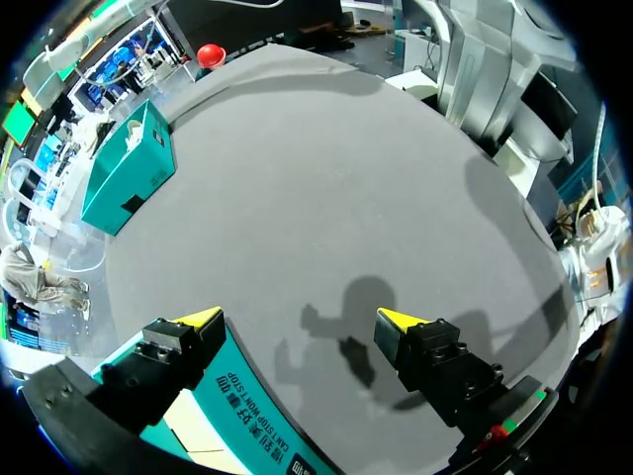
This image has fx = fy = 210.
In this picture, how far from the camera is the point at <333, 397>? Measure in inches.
Estimated at 9.1in.
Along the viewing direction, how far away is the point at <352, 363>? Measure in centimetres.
It's 24.5cm away.
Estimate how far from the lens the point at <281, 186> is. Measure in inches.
Maybe 14.2in.
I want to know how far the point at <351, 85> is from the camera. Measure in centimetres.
44.3cm from the camera.
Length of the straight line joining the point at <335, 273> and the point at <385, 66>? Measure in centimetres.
Just about 229.6cm.
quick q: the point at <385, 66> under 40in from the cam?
no
